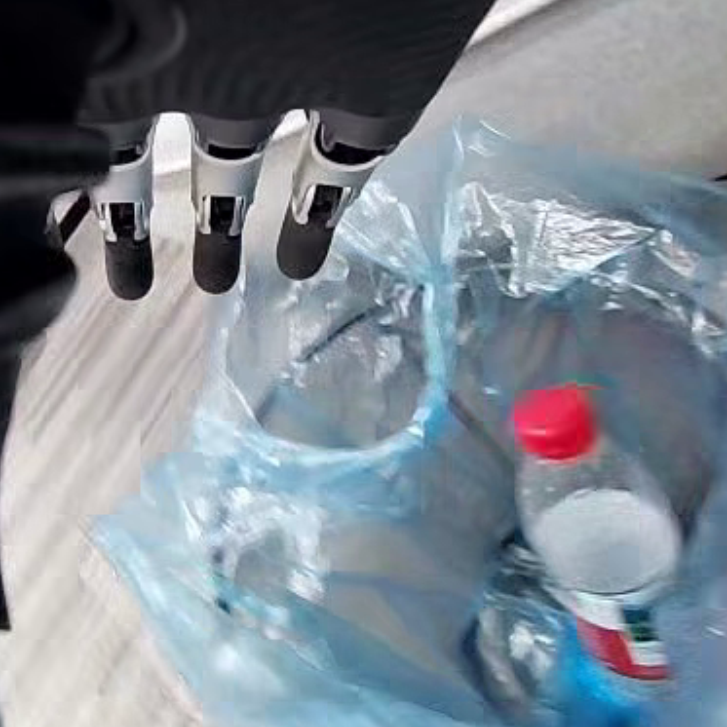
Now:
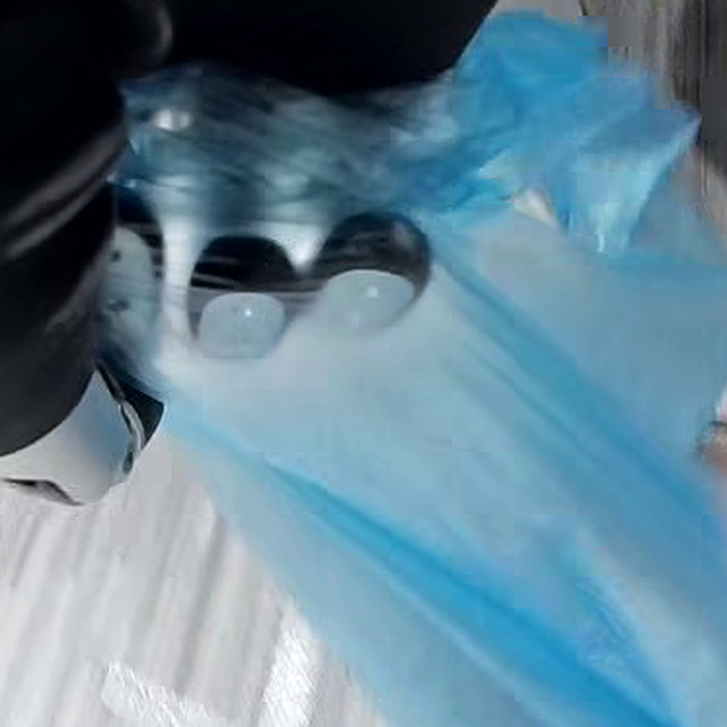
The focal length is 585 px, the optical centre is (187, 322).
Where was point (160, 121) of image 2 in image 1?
moved
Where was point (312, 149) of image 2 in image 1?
moved
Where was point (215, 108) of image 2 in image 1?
moved
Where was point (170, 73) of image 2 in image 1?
moved
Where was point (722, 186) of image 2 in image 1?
out of view
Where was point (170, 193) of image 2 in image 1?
moved
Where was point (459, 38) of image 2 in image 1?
on the gripper
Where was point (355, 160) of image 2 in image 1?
moved
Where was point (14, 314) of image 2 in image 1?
on the gripper
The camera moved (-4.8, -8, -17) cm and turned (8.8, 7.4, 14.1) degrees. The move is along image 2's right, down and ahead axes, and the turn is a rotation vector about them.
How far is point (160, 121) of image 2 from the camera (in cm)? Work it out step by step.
Match in image 1: it moved, so can't triangulate
Depth by eye ≈ 6.9 cm
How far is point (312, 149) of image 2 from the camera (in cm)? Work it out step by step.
Match in image 1: it moved, so can't triangulate
Depth by eye ≈ 7.6 cm
